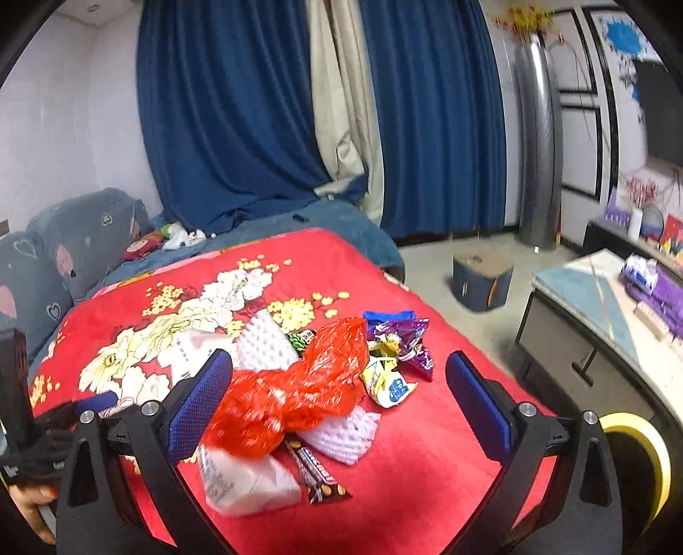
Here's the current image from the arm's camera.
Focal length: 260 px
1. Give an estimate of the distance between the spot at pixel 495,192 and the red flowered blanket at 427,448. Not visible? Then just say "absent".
2.194 metres
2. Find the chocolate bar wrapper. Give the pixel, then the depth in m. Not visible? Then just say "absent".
317,474, 0.160 metres
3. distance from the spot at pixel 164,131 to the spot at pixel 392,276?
1.654 metres
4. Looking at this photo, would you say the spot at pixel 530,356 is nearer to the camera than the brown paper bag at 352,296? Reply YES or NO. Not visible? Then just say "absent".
absent
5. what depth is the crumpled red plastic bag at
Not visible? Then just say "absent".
0.146 metres
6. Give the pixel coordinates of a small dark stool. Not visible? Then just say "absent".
482,278
